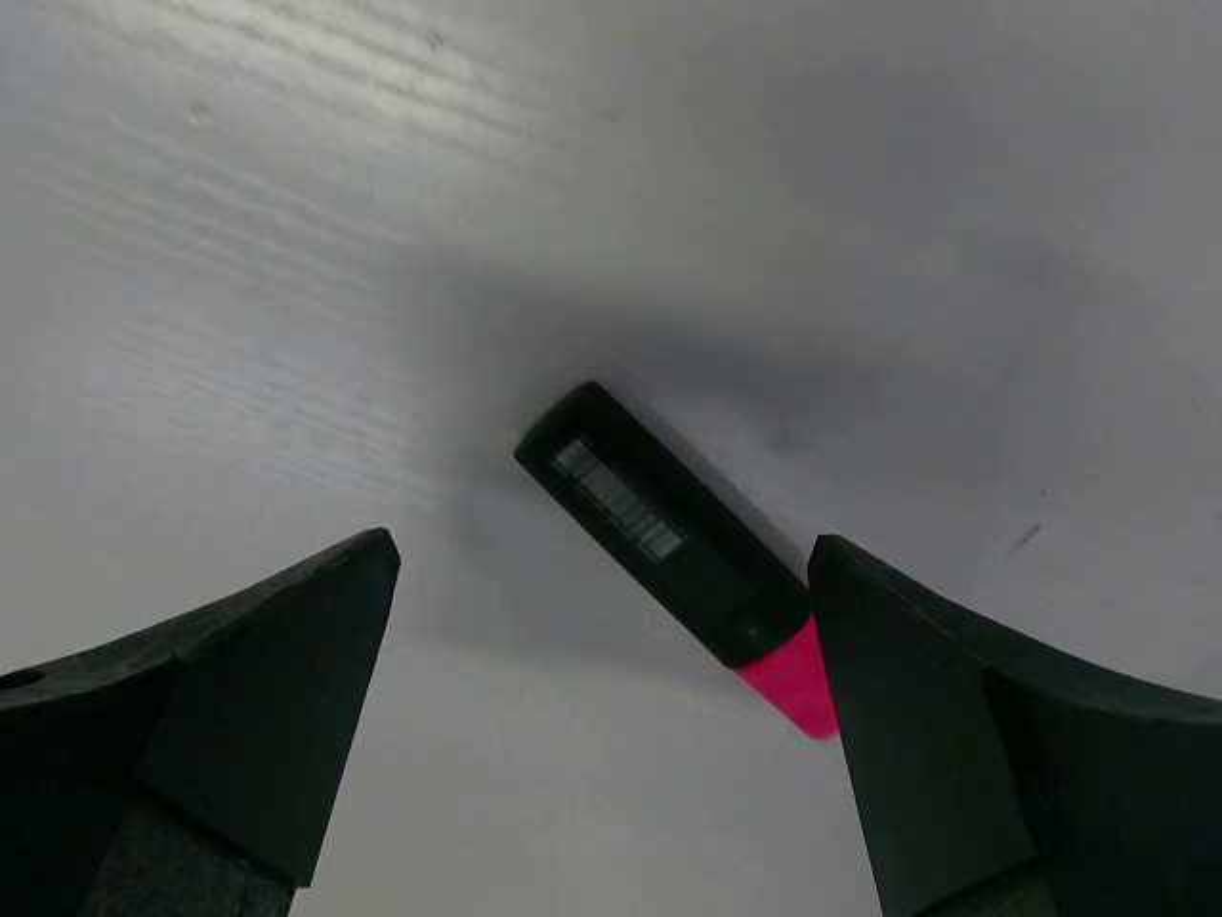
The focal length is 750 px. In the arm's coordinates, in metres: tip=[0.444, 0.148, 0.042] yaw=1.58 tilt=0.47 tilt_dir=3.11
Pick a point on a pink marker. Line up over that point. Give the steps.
Pink marker: pixel (642, 505)
Going straight down, the gripper lands at: (599, 526)
Error right in the picture ≈ 0.009 m
Error up in the picture ≈ 0.006 m
Picture right, in the arm's axes = (cos(yaw), sin(yaw)) = (cos(1.58), sin(1.58)) = (-0.009, 1.000)
Picture up, in the arm's axes = (-sin(yaw), cos(yaw)) = (-1.000, -0.009)
Move = error right × picture right + error up × picture up = 0.009 × (-0.009, 1.000) + 0.006 × (-1.000, -0.009) = (-0.006, 0.009) m
Goal = tip + move = (0.444, 0.148) + (-0.006, 0.009) = (0.438, 0.157) m
Distance to move = √((-0.006)² + 0.009²) = 0.011 m
Already lined up (within 0.02 m)? 0.011 < 0.02, so yes
